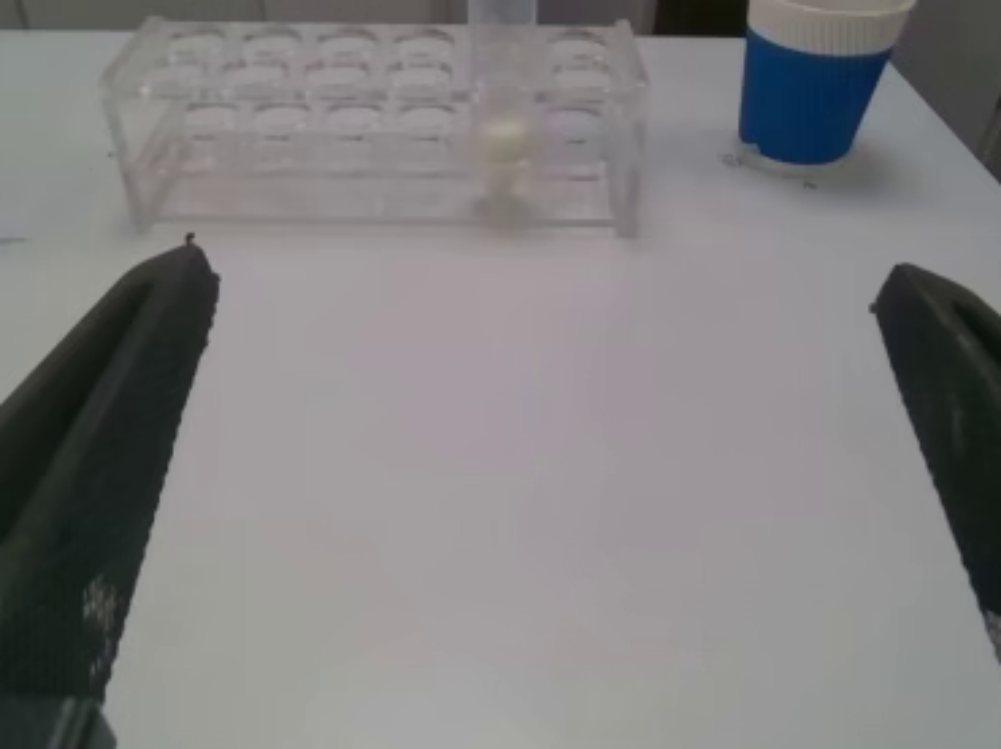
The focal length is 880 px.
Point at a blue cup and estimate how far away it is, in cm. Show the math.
Pixel: (831, 6)
Edges: (747, 60), (879, 70)
Size in pixels = √((879 - 747)² + (70 - 60)²) = 132 px
Actual size ≈ 6.2 cm
Depth = focal length · actual size / size in pixels = 880 · 6.2 / 132 = 41.3 cm
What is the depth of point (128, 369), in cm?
9.6
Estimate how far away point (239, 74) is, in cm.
40.2
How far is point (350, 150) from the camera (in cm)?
41.2
